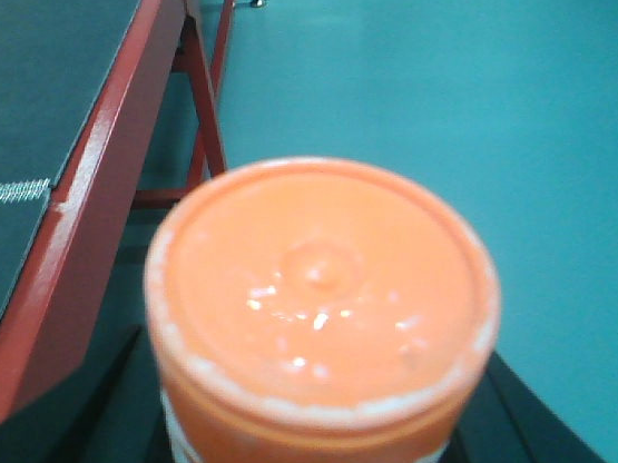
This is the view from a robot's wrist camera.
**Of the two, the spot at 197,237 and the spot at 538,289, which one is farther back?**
The spot at 538,289

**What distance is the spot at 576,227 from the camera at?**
160 cm

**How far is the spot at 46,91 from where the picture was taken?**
68 cm

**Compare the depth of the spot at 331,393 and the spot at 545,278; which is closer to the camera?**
The spot at 331,393

